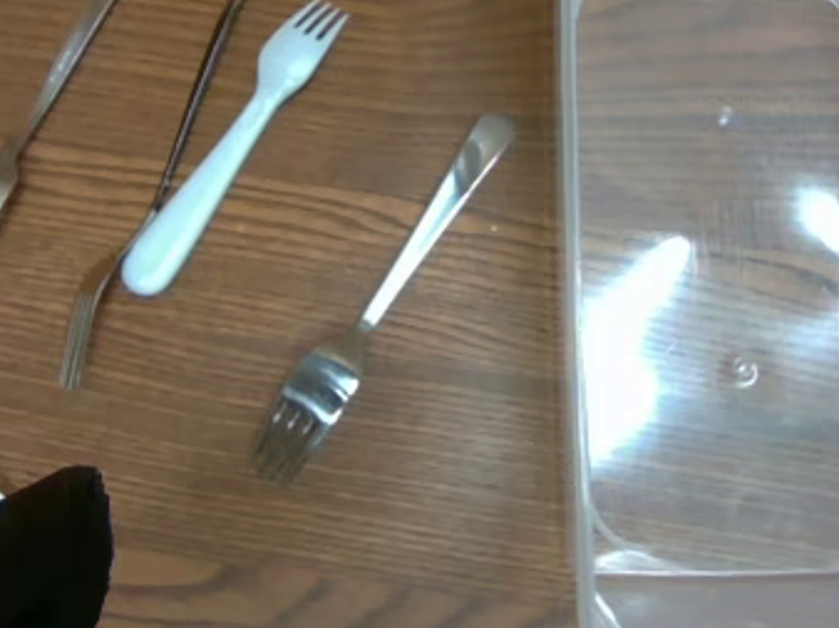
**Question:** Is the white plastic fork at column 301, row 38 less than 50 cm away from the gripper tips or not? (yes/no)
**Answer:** yes

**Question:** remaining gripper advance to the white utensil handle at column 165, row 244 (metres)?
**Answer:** 0.234 m

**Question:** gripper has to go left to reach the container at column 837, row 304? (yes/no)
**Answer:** no

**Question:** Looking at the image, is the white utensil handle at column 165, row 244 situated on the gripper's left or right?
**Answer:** left

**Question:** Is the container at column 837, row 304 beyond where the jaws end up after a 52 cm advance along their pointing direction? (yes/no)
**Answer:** no

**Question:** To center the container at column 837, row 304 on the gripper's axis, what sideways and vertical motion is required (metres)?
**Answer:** right by 0.152 m and down by 0.124 m

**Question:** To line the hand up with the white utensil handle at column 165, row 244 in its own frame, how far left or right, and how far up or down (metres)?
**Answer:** left by 0.146 m and down by 0.088 m

